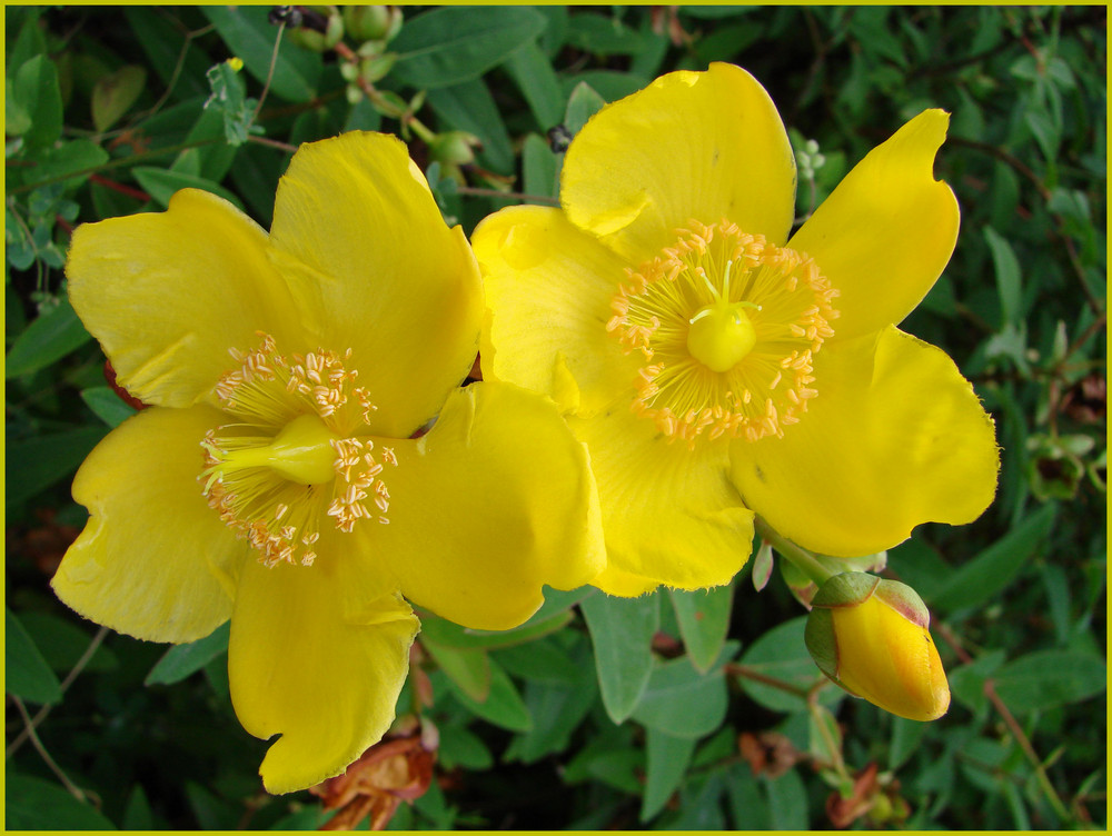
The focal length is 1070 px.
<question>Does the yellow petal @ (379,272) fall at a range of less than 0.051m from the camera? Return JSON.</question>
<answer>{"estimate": false}</answer>
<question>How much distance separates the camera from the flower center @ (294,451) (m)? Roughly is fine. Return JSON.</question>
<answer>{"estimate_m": 0.12}</answer>
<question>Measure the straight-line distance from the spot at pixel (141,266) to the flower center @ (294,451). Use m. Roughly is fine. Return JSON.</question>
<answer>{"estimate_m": 0.03}</answer>
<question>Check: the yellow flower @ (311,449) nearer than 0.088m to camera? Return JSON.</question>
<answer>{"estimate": false}</answer>
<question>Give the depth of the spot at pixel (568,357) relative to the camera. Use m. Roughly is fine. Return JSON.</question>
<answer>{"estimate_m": 0.13}</answer>
